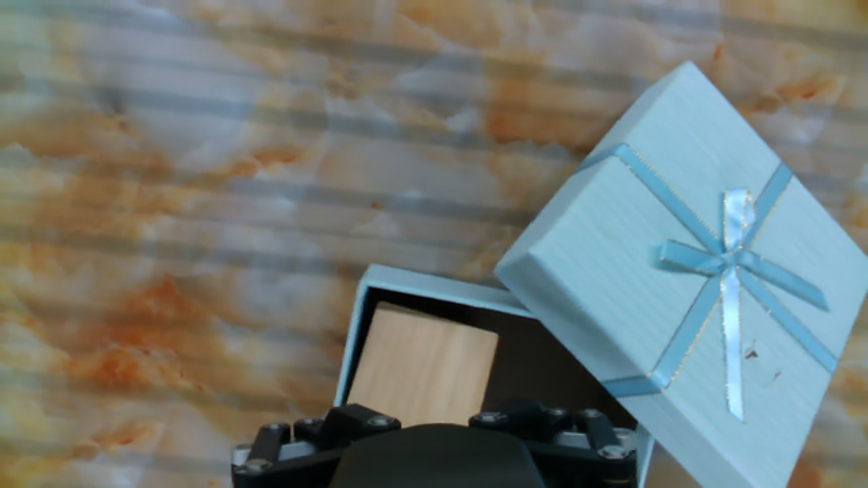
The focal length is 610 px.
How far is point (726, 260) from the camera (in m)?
0.28
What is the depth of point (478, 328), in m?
0.29
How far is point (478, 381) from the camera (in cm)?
28.1
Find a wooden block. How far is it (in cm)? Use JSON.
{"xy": [423, 372], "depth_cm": 27.9}
